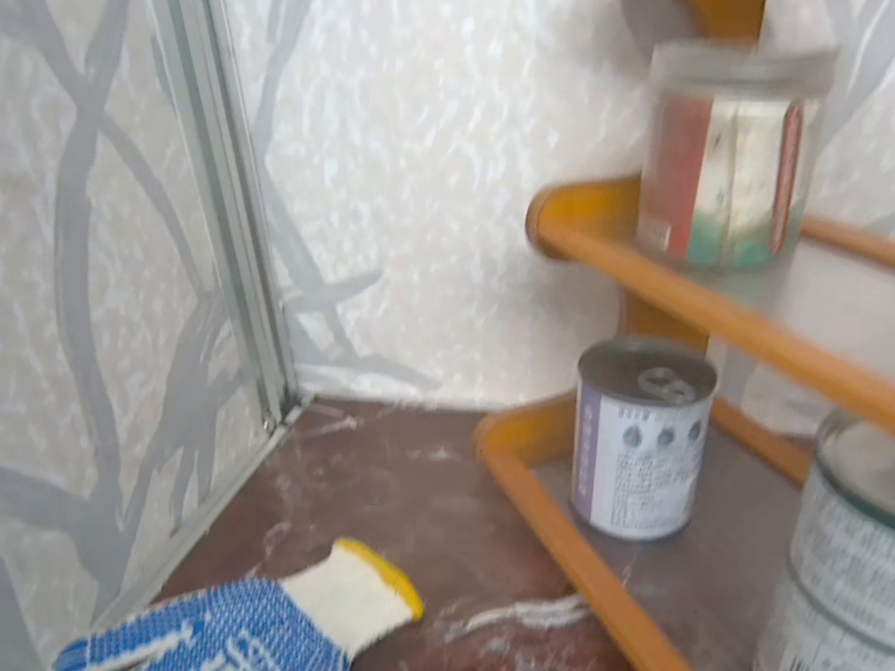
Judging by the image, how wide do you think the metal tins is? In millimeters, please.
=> 68mm
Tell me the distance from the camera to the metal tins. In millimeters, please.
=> 325mm
